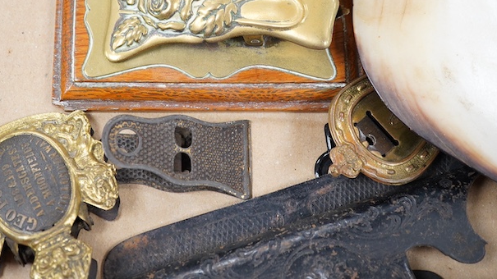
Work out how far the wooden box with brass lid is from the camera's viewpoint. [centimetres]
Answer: approx. 48.5 centimetres
